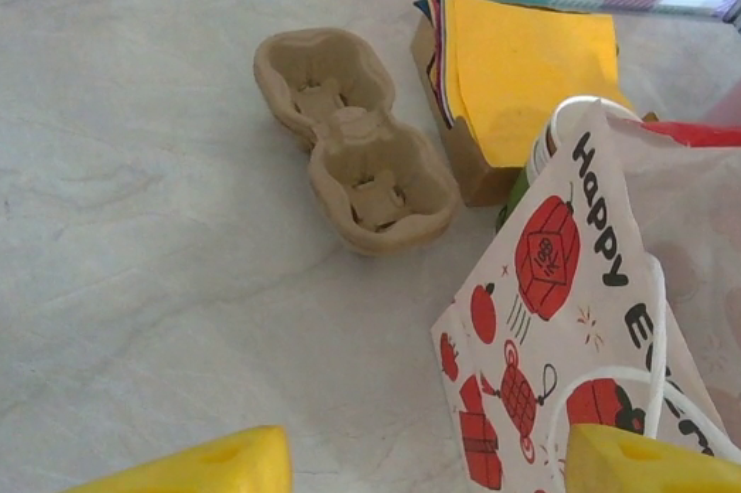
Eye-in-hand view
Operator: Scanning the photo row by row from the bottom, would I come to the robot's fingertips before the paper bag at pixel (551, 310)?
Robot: Yes.
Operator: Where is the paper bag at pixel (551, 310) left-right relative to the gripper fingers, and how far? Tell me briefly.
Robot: Should be 6.1 cm to the right.
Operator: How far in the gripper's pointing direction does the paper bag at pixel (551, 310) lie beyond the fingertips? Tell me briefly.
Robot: 15.7 cm along the approach axis.
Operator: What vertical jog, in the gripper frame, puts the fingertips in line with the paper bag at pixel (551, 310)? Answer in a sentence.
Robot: It's 7.2 cm down.
